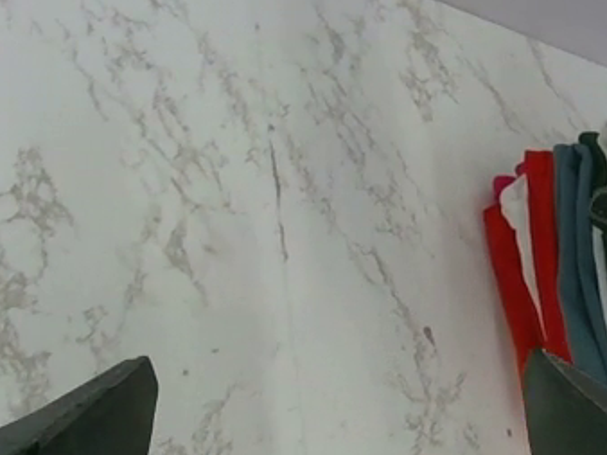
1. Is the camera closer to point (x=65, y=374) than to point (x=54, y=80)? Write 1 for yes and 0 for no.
1
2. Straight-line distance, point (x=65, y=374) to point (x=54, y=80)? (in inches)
~6.8 inches.
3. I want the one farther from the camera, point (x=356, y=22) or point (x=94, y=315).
Point (x=356, y=22).
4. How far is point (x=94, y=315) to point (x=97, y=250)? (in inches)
~1.5 inches.
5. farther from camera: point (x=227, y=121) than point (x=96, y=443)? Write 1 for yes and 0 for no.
1
